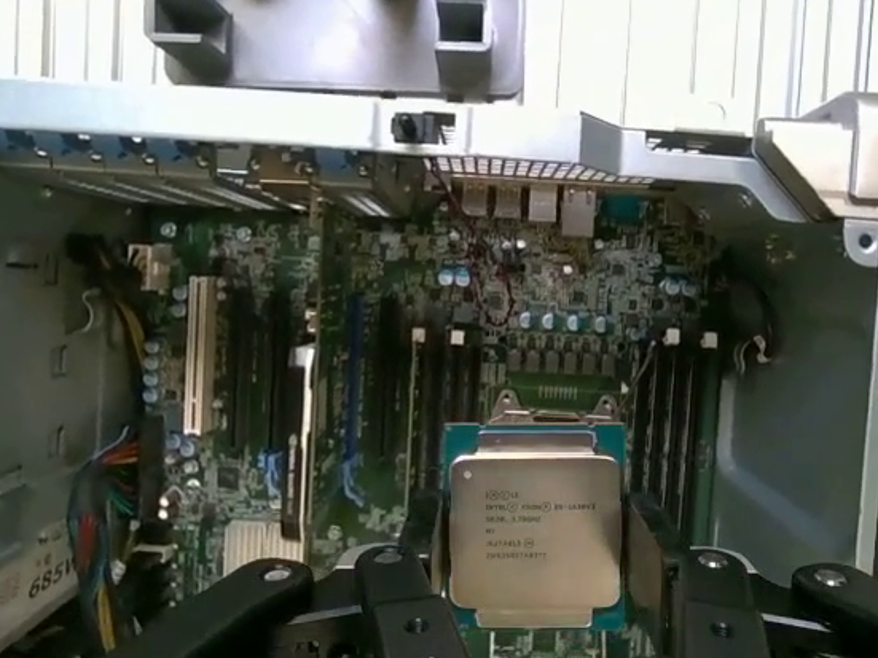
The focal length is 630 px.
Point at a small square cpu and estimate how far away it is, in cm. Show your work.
Pixel: (534, 518)
Edges: (534, 424), (534, 626)
Size in the image = 626 - 424 = 202 px
Real size ≈ 4.9 cm
Depth = focal length · real size / size in the image = 630 · 4.9 / 202 = 15.3 cm
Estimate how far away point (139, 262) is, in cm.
32.0
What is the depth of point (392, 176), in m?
0.271
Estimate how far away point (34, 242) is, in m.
0.271
